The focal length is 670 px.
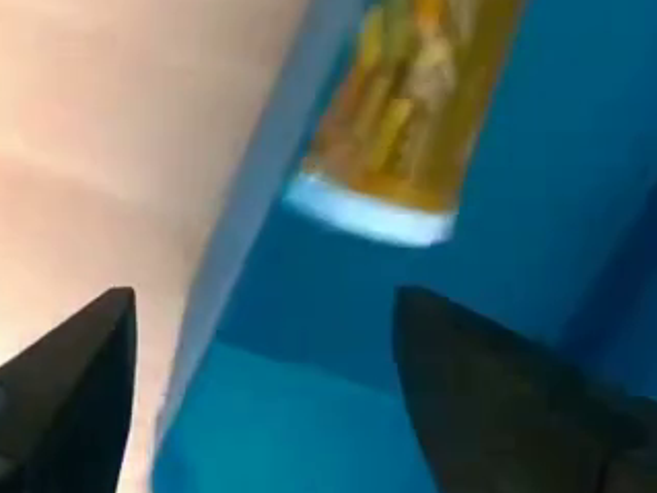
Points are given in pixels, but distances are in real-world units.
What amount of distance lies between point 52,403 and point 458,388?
0.166 ft

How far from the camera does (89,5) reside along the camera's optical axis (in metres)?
0.156

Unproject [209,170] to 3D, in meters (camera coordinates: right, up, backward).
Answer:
(-0.033, 0.021, -0.180)

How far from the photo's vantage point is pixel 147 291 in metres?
0.191

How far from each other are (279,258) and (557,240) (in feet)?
0.267

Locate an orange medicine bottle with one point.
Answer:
(406, 58)

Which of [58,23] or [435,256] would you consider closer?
[58,23]

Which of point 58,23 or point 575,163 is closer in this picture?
point 58,23

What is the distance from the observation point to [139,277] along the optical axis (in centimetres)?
18.9

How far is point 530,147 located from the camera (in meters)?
0.195

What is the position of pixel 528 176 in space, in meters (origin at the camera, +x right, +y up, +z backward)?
(0.055, 0.020, -0.198)

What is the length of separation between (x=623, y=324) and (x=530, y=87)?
7.5 centimetres

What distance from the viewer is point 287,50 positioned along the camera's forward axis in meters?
0.172

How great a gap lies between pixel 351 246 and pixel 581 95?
0.074m

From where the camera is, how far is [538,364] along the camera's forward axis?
0.279 ft

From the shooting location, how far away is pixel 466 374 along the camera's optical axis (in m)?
0.088

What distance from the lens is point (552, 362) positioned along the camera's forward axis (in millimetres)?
86

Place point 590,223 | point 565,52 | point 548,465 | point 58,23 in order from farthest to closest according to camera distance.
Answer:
point 590,223, point 565,52, point 58,23, point 548,465
